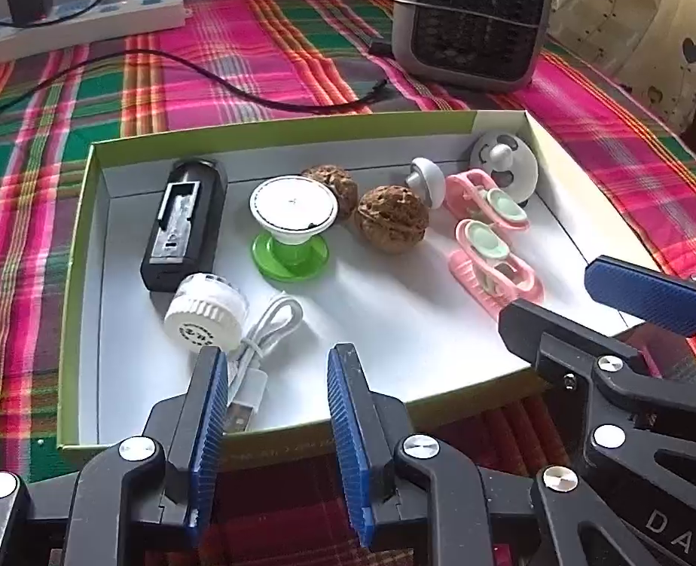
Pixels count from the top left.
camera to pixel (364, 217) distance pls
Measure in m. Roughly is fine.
0.20 m, roughly.
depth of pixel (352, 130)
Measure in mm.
Around 225 mm.
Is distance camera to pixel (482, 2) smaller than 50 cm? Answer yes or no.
Yes
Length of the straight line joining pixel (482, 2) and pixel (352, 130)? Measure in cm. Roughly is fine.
Straight line: 16 cm.
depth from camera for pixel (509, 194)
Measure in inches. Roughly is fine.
It's about 9 in away.
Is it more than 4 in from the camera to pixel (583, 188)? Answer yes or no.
Yes
